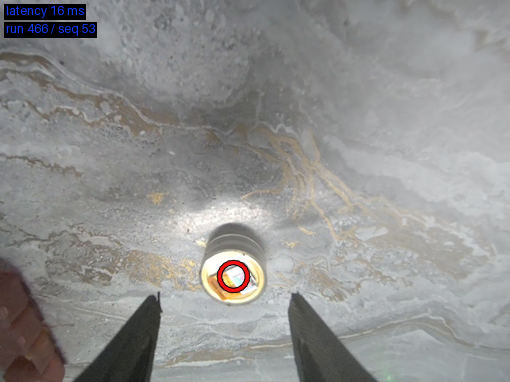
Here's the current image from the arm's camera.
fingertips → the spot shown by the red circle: 3 cm.
